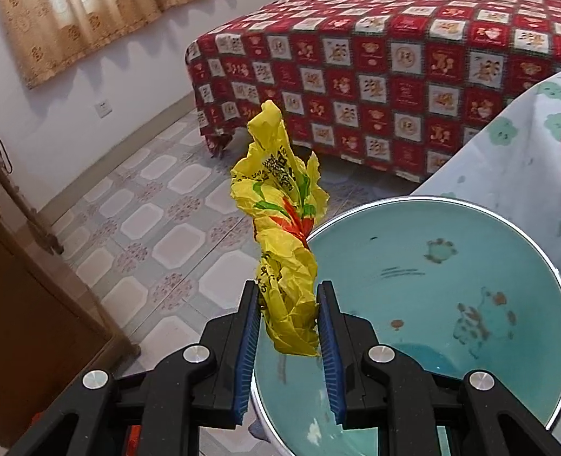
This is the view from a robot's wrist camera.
Prompt: Give me the depth of the spot at pixel x=461, y=206. I need it in cm.
Response: 23.4

Prompt: How far from the camera would you say the spot at pixel x=432, y=133 is in cm?
Response: 75.7

Prompt: distance the spot at pixel x=461, y=206 and the spot at pixel x=14, y=241
I need it in cm.
Response: 77.6

